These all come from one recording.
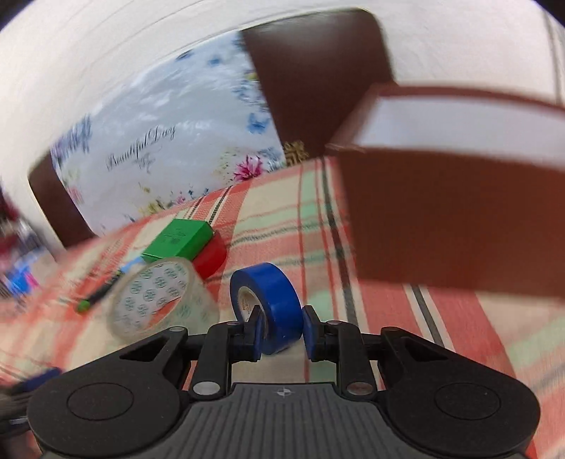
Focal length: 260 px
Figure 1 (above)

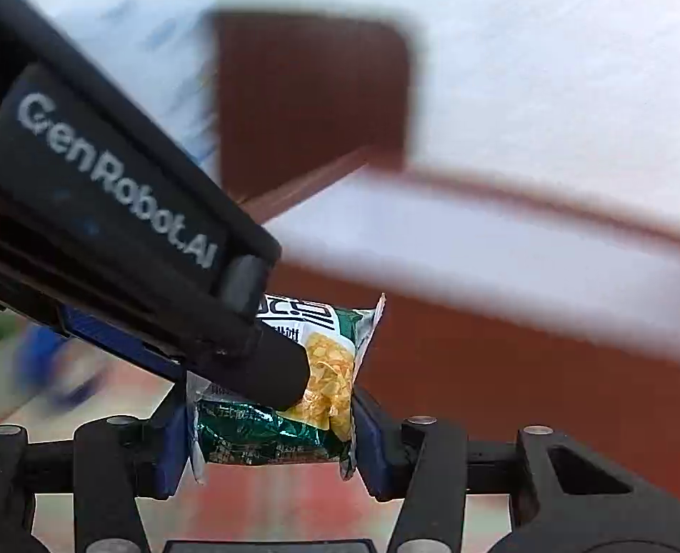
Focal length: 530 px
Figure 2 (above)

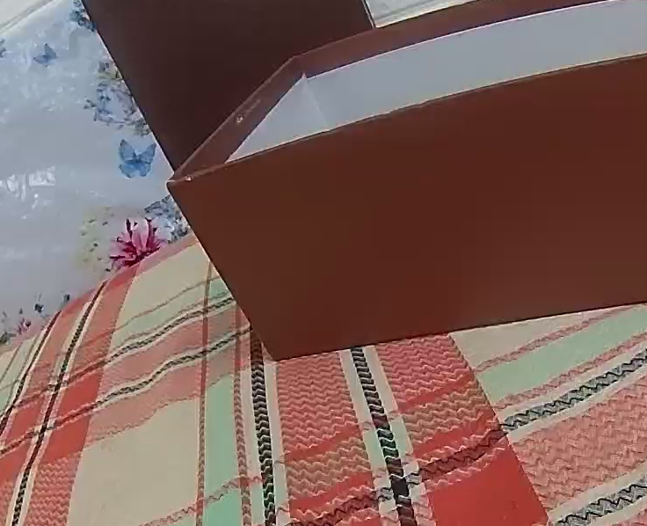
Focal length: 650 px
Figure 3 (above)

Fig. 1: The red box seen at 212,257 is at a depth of 25.1 centimeters.
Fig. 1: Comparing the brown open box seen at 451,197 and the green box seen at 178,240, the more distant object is the green box.
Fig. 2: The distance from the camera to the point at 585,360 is 18.4 centimeters.
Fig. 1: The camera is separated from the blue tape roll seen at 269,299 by 11.8 centimeters.
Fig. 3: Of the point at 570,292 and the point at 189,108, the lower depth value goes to the point at 570,292.
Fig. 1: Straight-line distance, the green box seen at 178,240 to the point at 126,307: 8.3 centimeters.
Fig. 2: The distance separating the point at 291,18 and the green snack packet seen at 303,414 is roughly 45.4 centimeters.
